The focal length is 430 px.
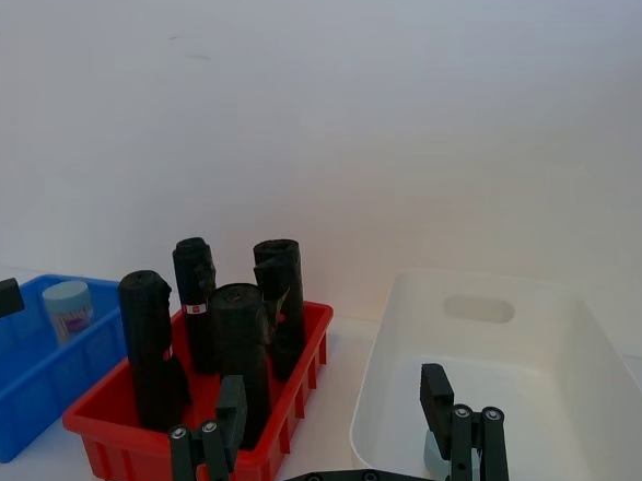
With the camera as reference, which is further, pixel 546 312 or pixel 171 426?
pixel 546 312

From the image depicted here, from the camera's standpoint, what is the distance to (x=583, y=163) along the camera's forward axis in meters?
0.461

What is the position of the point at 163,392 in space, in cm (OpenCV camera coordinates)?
(-14.6, 14.2, 39.7)

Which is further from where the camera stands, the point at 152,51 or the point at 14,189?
the point at 14,189

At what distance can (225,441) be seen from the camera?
0.458 ft

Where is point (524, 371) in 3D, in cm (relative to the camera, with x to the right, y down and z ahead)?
(23.6, 15.2, 49.3)

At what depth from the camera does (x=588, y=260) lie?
0.503 metres

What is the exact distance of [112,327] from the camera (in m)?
0.495

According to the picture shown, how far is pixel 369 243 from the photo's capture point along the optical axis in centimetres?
57.6

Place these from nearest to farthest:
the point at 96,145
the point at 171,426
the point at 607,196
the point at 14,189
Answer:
1. the point at 171,426
2. the point at 607,196
3. the point at 96,145
4. the point at 14,189

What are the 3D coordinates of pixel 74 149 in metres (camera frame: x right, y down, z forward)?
(-0.370, -0.137, 0.647)

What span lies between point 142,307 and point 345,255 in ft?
0.983

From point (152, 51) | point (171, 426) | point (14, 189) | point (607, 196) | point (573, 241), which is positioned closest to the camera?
point (171, 426)

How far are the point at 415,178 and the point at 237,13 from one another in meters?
0.283

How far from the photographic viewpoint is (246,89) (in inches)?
21.11

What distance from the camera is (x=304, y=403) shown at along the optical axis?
44.3cm

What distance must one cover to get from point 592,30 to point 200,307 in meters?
0.481

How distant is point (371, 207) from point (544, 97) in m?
0.226

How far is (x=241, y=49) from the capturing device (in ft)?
1.701

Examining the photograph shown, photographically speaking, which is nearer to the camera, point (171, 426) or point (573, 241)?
point (171, 426)

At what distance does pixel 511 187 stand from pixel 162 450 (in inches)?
17.29

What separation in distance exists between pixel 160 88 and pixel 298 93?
0.192m

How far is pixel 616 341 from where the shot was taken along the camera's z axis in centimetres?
53.4
